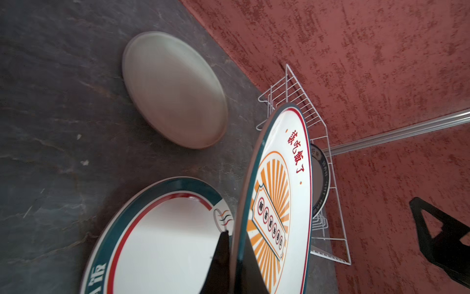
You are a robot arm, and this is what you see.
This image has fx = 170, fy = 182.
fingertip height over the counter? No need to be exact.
~170 millimeters

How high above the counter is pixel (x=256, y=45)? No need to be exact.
~71 millimeters

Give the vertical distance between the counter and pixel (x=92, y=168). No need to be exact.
~0 millimeters

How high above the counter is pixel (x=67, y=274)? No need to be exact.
~0 millimeters

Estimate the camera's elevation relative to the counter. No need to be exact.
~243 millimeters

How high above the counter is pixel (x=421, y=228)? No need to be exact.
~262 millimeters

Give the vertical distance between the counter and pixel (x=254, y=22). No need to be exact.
~99 millimeters

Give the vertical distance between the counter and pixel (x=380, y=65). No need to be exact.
~321 millimeters

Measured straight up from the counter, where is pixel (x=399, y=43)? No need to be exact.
~363 millimeters

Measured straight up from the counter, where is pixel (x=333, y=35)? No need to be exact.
~241 millimeters

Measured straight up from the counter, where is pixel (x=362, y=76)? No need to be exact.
~275 millimeters

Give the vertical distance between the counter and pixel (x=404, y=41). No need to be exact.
~373 millimeters

